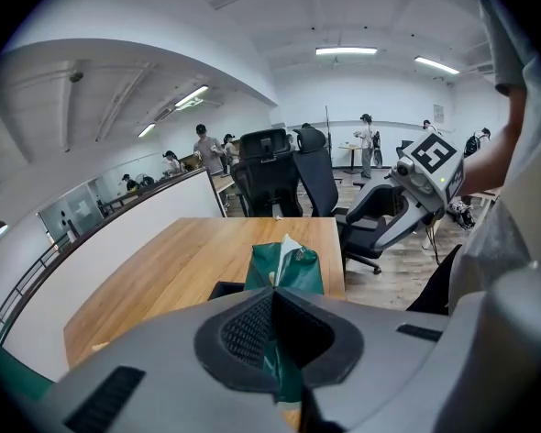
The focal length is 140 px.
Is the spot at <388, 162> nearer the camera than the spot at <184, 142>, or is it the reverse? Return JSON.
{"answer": "spot at <388, 162>"}
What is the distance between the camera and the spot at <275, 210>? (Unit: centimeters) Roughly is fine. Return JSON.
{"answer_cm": 112}
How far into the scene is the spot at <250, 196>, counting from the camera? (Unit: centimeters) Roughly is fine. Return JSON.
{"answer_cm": 108}
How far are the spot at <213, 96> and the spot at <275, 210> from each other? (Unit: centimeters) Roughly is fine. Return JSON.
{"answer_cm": 488}
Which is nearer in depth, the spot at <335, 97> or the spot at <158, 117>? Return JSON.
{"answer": "spot at <335, 97>"}
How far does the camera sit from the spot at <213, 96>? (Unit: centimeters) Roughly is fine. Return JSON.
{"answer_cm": 346}
